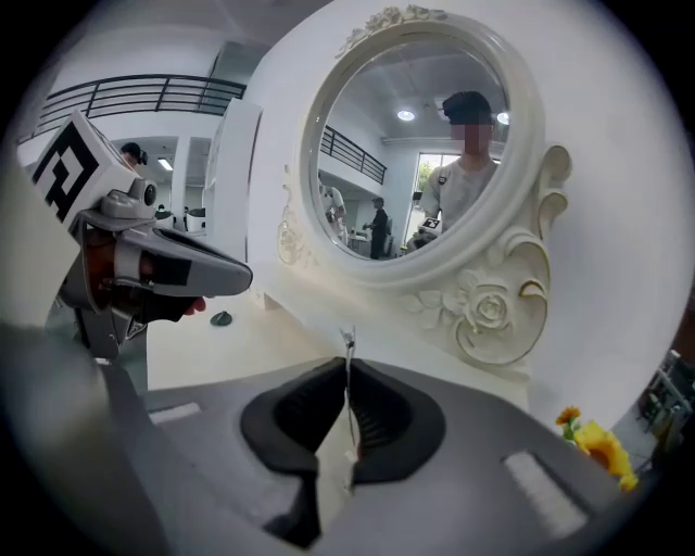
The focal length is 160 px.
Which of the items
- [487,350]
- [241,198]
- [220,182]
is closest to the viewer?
[487,350]

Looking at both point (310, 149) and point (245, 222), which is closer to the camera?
point (310, 149)

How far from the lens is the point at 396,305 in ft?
0.910

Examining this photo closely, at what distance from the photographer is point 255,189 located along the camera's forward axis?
0.908 m

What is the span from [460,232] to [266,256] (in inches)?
35.98

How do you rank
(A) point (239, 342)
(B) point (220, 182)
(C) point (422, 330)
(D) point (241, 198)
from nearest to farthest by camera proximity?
(C) point (422, 330) < (A) point (239, 342) < (B) point (220, 182) < (D) point (241, 198)

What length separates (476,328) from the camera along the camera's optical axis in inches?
7.08

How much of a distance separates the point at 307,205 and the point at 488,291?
415 mm

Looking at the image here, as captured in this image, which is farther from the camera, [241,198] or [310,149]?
[241,198]

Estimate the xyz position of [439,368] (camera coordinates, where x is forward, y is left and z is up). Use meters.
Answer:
(0.197, -0.125, -0.126)

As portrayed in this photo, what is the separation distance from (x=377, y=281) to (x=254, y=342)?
0.280m

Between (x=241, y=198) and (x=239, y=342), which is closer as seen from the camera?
(x=239, y=342)

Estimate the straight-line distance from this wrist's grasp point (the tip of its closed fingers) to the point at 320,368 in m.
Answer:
0.018

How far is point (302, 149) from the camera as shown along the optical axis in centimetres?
36.8

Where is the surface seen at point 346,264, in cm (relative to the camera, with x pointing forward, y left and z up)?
(33.0, 0.7, 3.0)

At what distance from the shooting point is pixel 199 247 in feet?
0.348

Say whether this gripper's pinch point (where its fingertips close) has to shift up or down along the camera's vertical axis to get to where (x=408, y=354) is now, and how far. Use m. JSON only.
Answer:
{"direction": "down", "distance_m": 0.059}

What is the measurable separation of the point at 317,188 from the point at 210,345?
0.458 meters

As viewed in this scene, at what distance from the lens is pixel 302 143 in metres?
0.363

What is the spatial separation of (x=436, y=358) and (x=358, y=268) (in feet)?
0.660

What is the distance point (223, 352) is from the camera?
25.7 cm

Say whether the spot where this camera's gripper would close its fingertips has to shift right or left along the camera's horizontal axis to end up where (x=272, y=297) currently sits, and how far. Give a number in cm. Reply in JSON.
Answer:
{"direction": "left", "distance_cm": 16.3}

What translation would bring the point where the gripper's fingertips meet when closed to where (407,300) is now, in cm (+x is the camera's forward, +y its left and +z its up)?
(15.5, -10.2, 1.8)

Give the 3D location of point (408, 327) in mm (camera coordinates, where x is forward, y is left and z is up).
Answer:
(266, -100, -83)

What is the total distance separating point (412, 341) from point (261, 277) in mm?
392

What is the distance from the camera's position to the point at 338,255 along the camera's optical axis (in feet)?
1.146

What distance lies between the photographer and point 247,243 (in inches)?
46.19
